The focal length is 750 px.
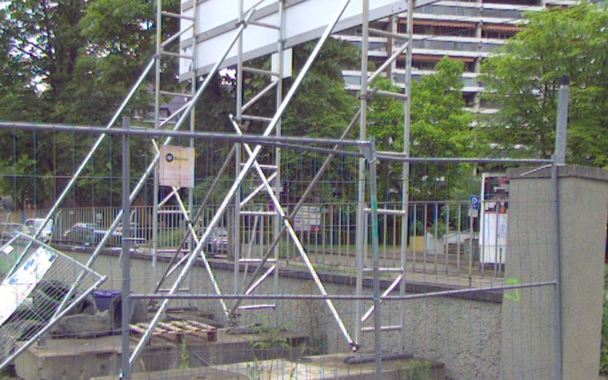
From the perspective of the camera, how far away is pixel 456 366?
6548 mm

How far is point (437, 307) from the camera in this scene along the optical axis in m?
6.77

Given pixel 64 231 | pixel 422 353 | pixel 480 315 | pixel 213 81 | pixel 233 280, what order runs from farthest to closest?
pixel 213 81, pixel 64 231, pixel 233 280, pixel 422 353, pixel 480 315

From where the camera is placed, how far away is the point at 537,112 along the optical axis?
30.7 metres

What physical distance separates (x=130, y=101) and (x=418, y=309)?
762 inches

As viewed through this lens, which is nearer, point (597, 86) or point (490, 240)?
point (490, 240)

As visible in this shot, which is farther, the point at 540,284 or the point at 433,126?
the point at 433,126

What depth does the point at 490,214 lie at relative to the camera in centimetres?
670

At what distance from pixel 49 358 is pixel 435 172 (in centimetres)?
5775

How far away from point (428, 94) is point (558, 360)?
48.2 m

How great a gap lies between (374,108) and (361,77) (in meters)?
46.9

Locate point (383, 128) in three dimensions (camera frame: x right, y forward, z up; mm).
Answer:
(5332, 52068, 3989)

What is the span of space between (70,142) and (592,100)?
64.7ft

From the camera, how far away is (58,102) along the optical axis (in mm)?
23397

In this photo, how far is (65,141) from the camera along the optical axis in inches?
1030

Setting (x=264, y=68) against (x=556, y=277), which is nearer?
(x=556, y=277)

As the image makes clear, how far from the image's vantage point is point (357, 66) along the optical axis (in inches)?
257

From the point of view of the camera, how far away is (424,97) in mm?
51751

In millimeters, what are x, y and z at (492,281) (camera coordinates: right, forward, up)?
(1353, 5511, -647)

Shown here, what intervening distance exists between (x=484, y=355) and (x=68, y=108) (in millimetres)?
20250

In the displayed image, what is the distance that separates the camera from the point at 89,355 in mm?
6566

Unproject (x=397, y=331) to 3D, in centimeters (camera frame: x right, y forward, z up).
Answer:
(88, 715, -130)

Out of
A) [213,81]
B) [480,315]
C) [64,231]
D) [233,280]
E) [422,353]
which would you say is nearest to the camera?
[480,315]
